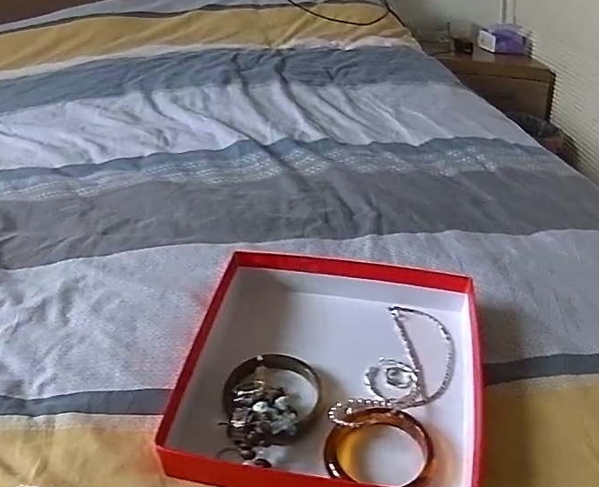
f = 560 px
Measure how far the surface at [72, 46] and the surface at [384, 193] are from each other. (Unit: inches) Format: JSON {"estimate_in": 44.5}
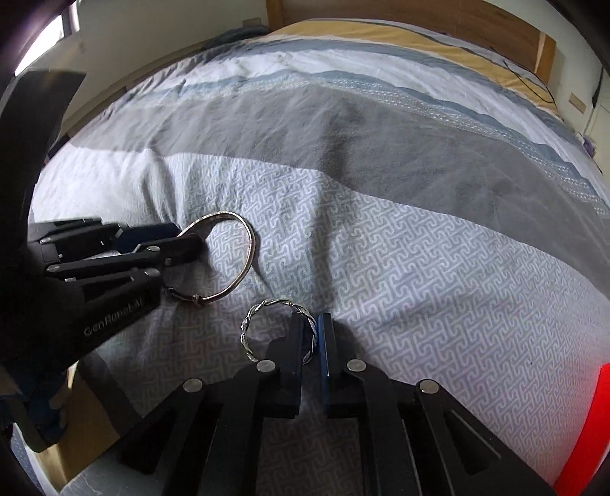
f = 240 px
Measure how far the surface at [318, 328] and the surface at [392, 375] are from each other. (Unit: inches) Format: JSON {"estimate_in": 1.5}
